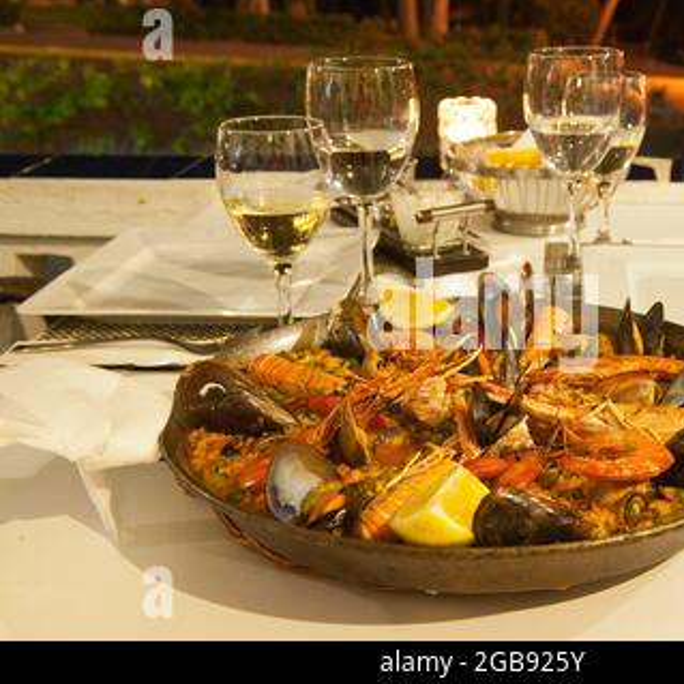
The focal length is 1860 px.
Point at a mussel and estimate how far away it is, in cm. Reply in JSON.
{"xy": [226, 402], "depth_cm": 104.7}
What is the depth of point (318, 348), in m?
1.19
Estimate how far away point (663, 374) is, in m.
1.12
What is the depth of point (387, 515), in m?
0.95
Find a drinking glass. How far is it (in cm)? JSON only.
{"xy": [365, 134], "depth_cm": 136.3}
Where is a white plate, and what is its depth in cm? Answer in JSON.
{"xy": [196, 275], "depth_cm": 142.3}
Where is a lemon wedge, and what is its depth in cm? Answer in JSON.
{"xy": [440, 511], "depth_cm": 94.0}
